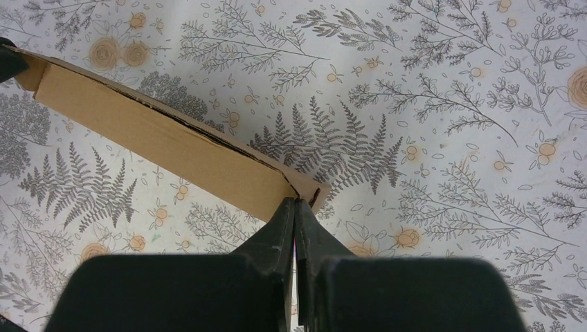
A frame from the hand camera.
Along the approach vector, what's the offset from the TCP to the box at <247, 179>?
2.2 cm
Is the box at <247, 179> left or right of the gripper, and by how much?
Left by 2.7 cm
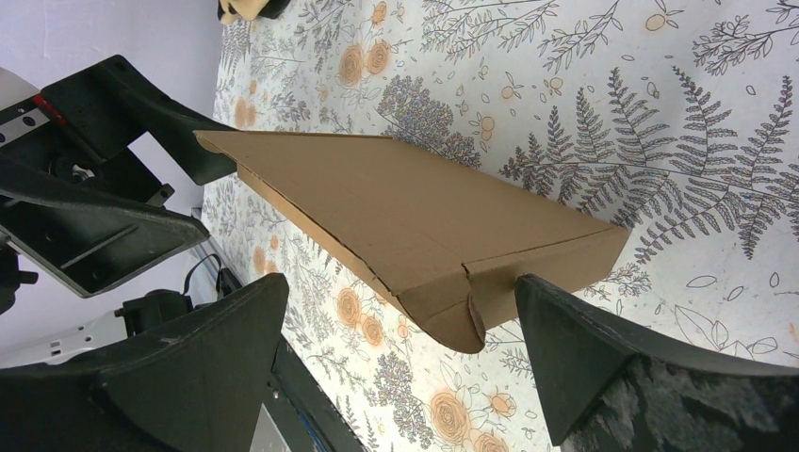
Along the approach vector, what's the offset from the TCP to the box at <433, 230>?
2.1 cm
Is the box at <433, 230> left or right of the gripper, and by how much?
Right by 1.3 cm
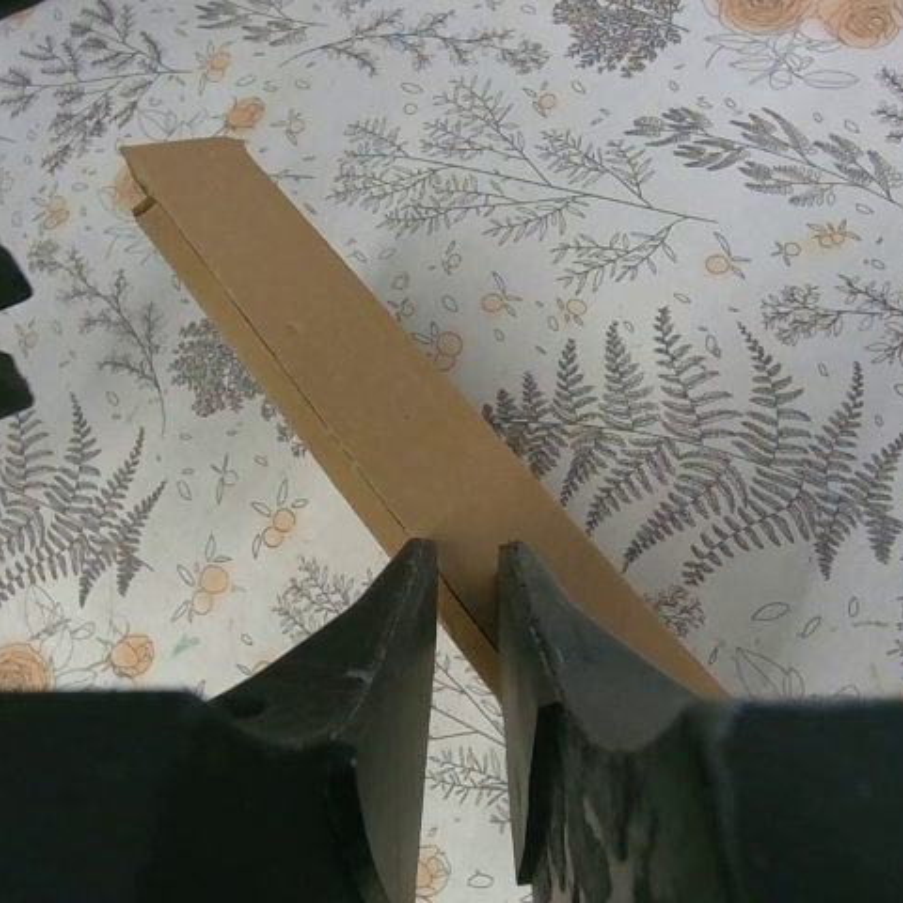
Along the approach vector, what's the offset from the TCP to the box at <431, 480>?
1.8 cm
Is the box at <431, 480> left or right of the gripper, and by how much?
Left by 0.7 cm
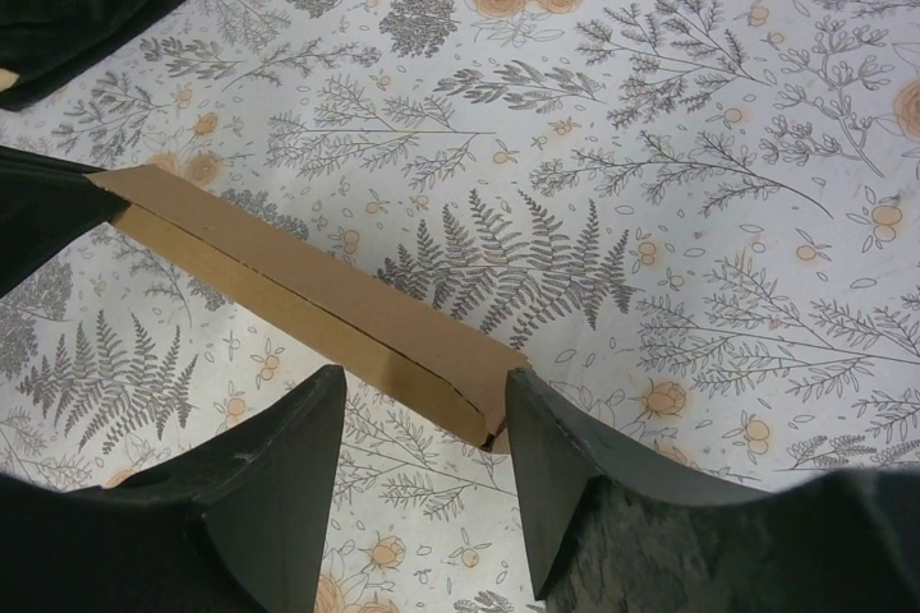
Along the approach vector, what's the offset from the TCP to the box at <412, 351>?
2.6 cm
Is the box at <412, 351> left or right of the gripper, and by how much?
Left by 0.4 cm
